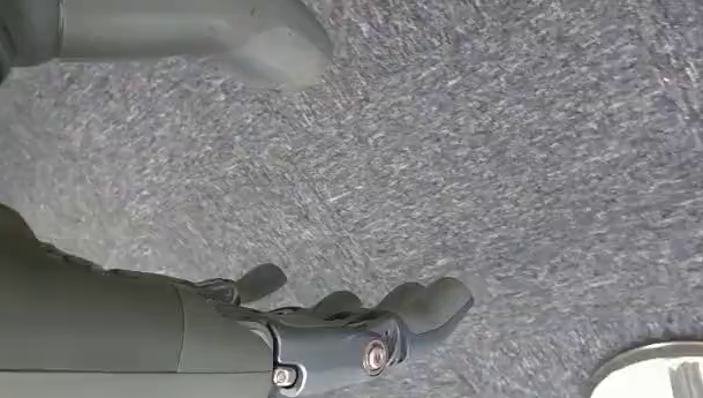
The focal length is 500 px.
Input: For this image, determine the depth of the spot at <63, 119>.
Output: 101.4 cm, roughly.
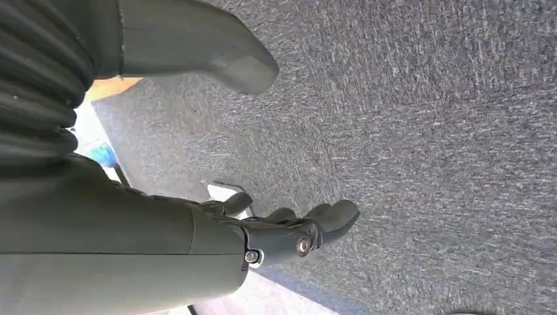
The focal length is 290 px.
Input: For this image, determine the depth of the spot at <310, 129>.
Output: 84.6 cm, roughly.
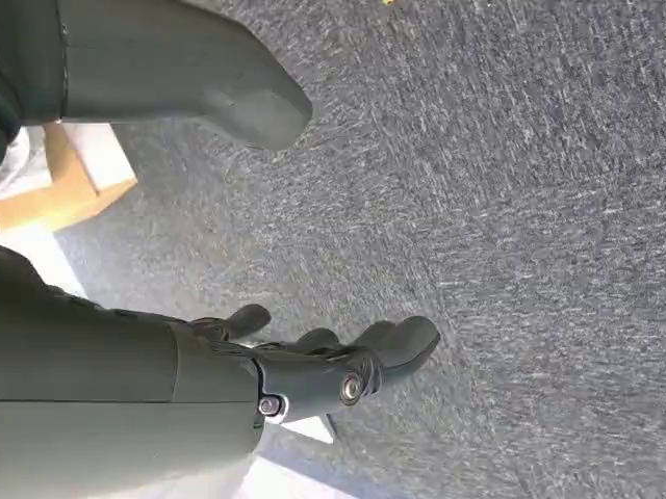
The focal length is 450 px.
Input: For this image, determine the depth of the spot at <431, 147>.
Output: 70.6 cm, roughly.
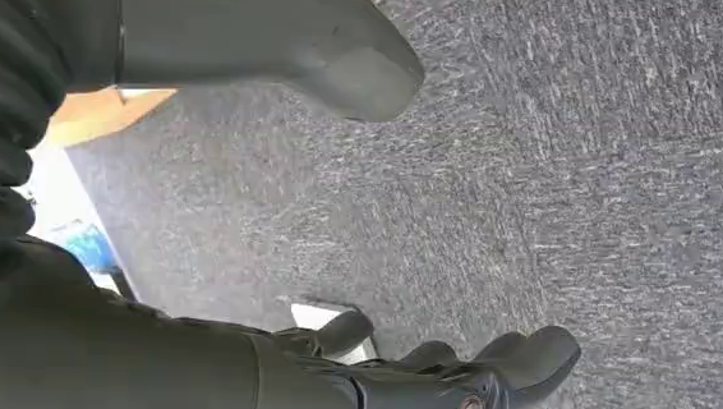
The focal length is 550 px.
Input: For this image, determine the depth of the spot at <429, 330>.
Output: 109.4 cm, roughly.
